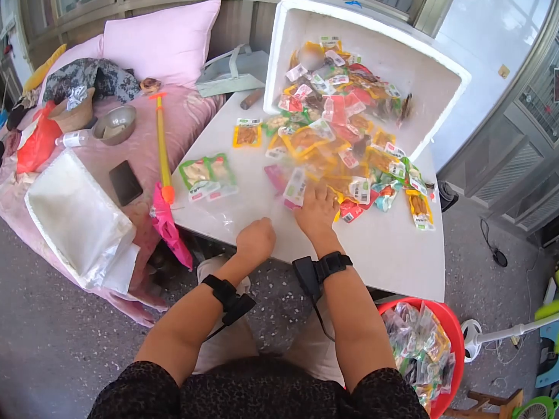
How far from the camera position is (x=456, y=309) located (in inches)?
37.97

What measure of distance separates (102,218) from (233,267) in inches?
14.62

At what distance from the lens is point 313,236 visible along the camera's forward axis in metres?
0.439

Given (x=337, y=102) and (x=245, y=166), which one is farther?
(x=337, y=102)

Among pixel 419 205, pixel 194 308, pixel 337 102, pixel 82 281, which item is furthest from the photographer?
pixel 337 102

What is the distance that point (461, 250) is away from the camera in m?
1.160

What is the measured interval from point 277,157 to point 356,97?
39.7cm

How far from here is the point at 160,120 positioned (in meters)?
0.687

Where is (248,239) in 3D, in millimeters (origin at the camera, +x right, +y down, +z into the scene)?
(-62, 58, 456)

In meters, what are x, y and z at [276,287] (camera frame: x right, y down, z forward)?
(-0.012, 0.320, 0.920)

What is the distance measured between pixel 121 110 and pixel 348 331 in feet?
3.235

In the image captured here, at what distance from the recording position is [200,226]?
1.653ft

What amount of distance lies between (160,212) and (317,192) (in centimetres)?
36.6

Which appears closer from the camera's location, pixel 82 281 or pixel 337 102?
pixel 82 281

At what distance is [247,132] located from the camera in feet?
2.157

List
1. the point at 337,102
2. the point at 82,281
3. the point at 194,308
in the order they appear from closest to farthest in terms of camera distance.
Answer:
1. the point at 194,308
2. the point at 82,281
3. the point at 337,102

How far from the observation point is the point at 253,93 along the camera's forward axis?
0.741 meters

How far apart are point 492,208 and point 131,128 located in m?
2.236

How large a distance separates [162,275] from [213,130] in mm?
584

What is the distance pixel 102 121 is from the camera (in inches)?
26.22

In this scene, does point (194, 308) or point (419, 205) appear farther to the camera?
point (419, 205)

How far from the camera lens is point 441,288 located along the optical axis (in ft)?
1.668

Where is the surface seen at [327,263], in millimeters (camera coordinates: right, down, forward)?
(84, 93, 395)
